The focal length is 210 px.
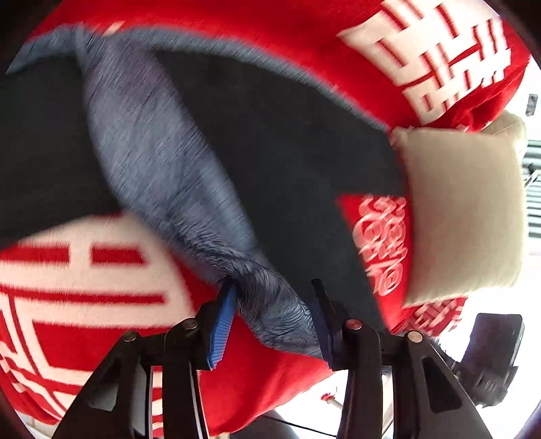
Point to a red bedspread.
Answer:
[85, 304]

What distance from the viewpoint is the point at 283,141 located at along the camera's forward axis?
0.185 m

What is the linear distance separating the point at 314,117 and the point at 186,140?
0.498 feet

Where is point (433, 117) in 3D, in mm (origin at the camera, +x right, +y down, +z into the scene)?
(382, -268, 327)

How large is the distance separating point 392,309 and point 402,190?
0.738 feet

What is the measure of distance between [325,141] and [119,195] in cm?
21.3

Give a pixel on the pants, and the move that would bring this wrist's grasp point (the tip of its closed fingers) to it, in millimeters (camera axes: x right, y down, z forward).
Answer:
(271, 176), offset (-1, -80, 40)

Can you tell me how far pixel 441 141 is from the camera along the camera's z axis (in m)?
0.307

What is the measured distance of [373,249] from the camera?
0.271 m

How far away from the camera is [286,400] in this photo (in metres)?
0.191

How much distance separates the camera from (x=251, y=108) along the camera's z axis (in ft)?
0.544

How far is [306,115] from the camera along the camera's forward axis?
0.670ft

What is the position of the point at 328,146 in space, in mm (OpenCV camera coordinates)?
(66, -98, 222)

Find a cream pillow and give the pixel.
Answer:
(463, 209)

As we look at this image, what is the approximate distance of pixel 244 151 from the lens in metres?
0.158

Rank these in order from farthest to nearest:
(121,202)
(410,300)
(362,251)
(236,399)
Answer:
(410,300)
(362,251)
(236,399)
(121,202)

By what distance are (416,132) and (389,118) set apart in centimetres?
7.2

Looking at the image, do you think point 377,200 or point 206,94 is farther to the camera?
point 377,200

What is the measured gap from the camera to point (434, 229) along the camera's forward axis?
0.324m

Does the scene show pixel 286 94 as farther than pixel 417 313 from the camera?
No
